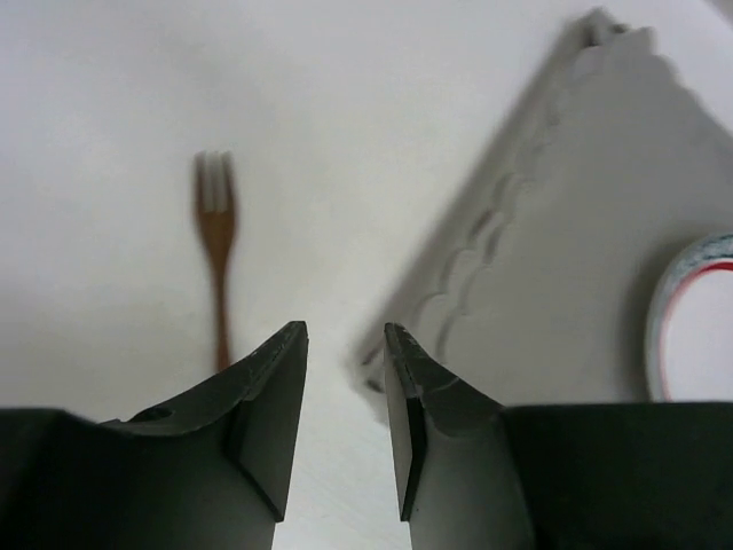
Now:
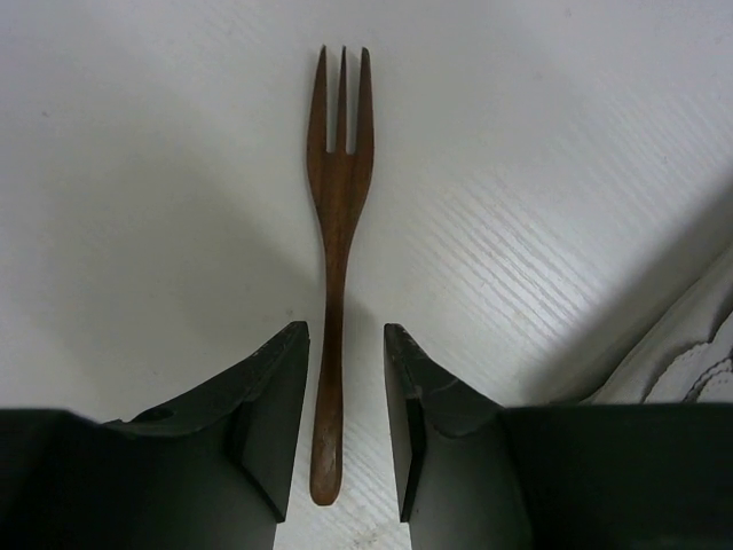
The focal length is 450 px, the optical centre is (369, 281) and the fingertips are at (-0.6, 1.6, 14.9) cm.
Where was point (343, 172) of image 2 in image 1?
[218, 223]
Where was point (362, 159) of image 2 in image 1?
[230, 214]
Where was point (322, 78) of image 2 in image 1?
[203, 172]
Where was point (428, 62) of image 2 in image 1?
[267, 157]
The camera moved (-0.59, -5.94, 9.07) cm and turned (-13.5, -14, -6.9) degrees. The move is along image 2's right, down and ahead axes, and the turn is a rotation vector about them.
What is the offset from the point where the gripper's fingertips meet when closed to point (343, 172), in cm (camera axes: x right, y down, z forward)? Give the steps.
In image 1: (218, 223)
Lens distortion: small
With the camera's turn undone = (218, 223) rotated by (13.5, 14, 6.9) degrees = (342, 103)
Parallax in y = 103 − 172 = -69 px
Pixels from centre = 103 − 281 = -178 px
Depth = (focal length × move down − pixels from centre × move ahead) / parallax = (450 × (-5.94) − (-178) × 9.07) / (-69) = (-2673 − (-1614.46)) / (-69) = -1058.54 / (-69) = 15.3 cm
Right of the camera = (x − centre x) × depth / focal length = (343 − 369) × 15.3 / 450 = -0.9 cm
Down from the camera = (y − centre y) × depth / focal length = (172 − 281) × 15.3 / 450 = -3.7 cm
From the fingertips = (right, down, depth) − fingertips = (-0.9, -3.7, 15.3) − (-0.6, 1.6, 14.9) = (-0.3, -5.3, 0.4) cm
Between the fingers? no
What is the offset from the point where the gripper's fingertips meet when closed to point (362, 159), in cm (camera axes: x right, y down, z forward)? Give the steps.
In image 1: (230, 214)
Lens distortion: small
With the camera's turn undone = (230, 214) rotated by (13.5, 14, 6.9) degrees = (355, 94)
Parallax in y = 94 − 159 = -65 px
Pixels from centre = 94 − 281 = -187 px
Depth = (focal length × move down − pixels from centre × move ahead) / parallax = (450 × (-5.94) − (-187) × 9.07) / (-65) = (-2673 − (-1696.09)) / (-65) = -976.91 / (-65) = 15.0 cm
Right of the camera = (x − centre x) × depth / focal length = (362 − 369) × 15.0 / 450 = -0.2 cm
Down from the camera = (y − centre y) × depth / focal length = (159 − 281) × 15.0 / 450 = -4.1 cm
From the fingertips = (right, down, depth) − fingertips = (-0.2, -4.1, 15.0) − (-0.6, 1.6, 14.9) = (0.4, -5.7, 0.1) cm
Between the fingers? no
